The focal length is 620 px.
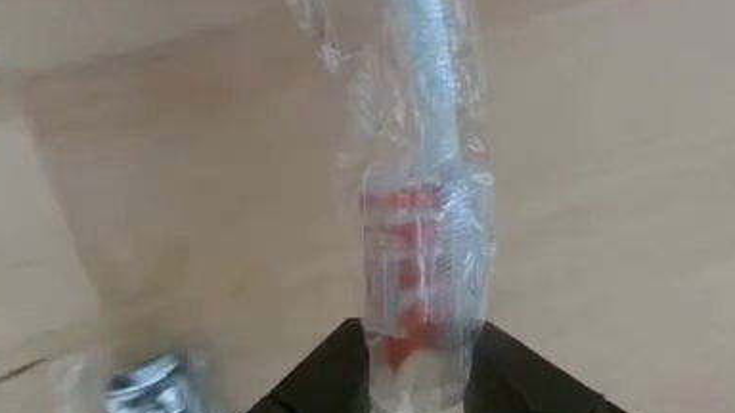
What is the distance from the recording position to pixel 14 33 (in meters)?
0.112

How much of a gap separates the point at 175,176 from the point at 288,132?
0.078 ft

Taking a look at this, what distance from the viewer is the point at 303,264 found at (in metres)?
0.130

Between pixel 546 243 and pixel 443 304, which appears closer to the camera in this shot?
pixel 443 304

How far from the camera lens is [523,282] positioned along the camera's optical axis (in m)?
0.144

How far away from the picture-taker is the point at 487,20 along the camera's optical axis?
13.5 cm

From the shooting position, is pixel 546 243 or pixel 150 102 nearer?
pixel 150 102

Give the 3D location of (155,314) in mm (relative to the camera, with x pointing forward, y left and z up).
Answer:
(123, 42, -22)

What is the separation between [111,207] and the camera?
0.390ft

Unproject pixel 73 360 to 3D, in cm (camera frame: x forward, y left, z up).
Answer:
(12.0, 5.8, -3.0)

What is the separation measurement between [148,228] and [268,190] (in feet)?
0.081

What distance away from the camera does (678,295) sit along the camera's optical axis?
0.511 feet

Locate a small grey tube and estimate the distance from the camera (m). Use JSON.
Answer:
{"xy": [148, 394], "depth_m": 0.116}

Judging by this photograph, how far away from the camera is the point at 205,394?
0.127m

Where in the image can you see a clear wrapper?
(412, 119)

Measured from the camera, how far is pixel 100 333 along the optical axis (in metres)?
0.120

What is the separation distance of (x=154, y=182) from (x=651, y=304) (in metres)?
0.121

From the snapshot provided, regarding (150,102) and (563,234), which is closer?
(150,102)
